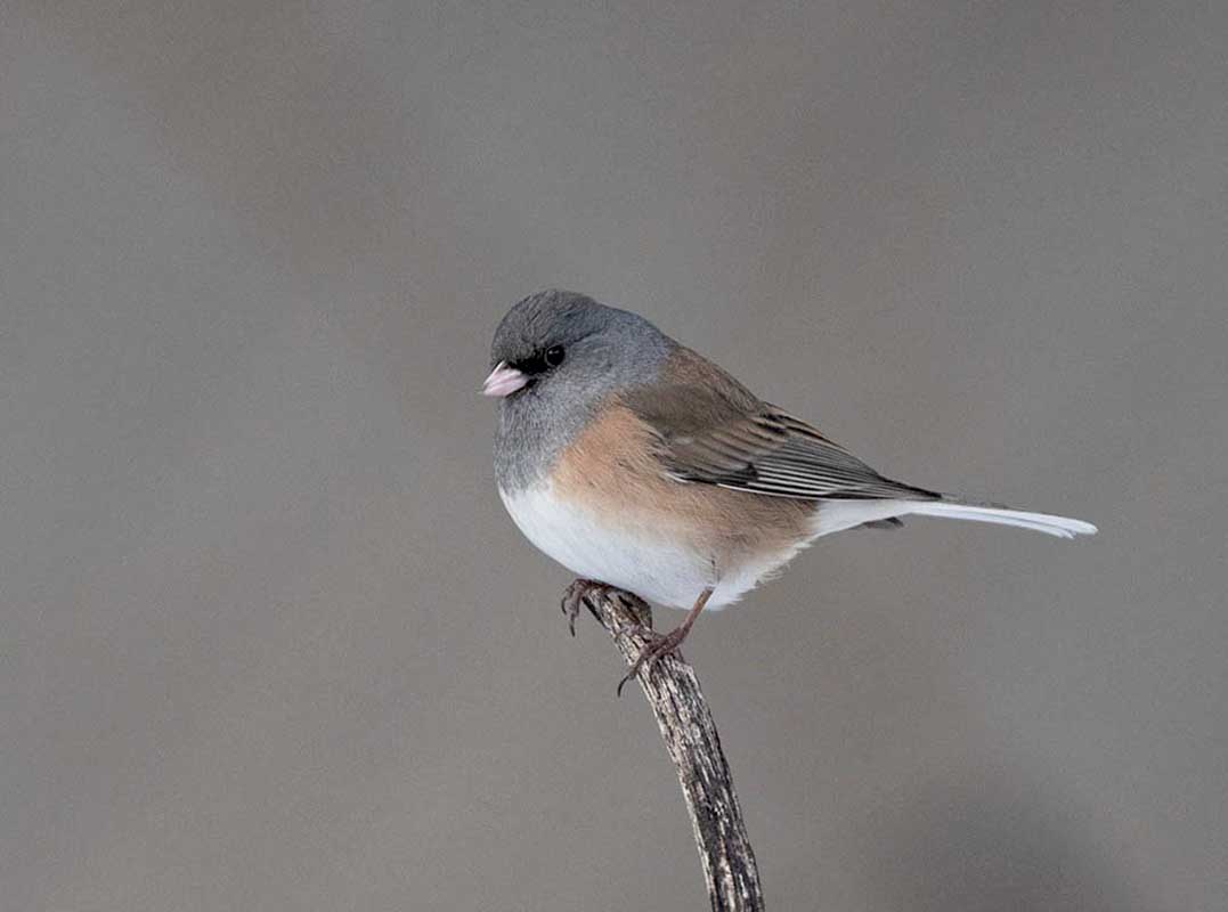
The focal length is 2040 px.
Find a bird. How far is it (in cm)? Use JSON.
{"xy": [673, 465], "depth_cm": 45.4}
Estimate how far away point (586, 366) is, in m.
0.45
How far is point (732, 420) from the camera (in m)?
0.47
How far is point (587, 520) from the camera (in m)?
0.44
